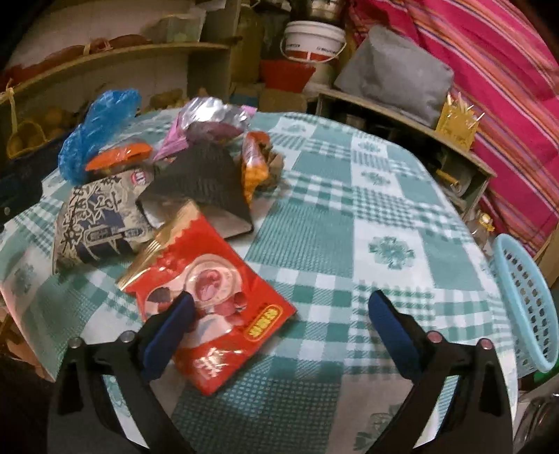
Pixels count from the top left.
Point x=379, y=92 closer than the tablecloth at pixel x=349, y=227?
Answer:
Nope
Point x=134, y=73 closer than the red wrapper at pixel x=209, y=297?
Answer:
Nope
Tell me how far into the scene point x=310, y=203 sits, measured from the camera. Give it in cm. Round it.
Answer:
Roughly 21 centimetres
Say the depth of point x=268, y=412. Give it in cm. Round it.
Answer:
Roughly 8 centimetres
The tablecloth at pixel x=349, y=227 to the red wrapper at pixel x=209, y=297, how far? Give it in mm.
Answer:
Roughly 141 millimetres
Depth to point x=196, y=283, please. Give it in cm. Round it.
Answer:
Roughly 11 centimetres
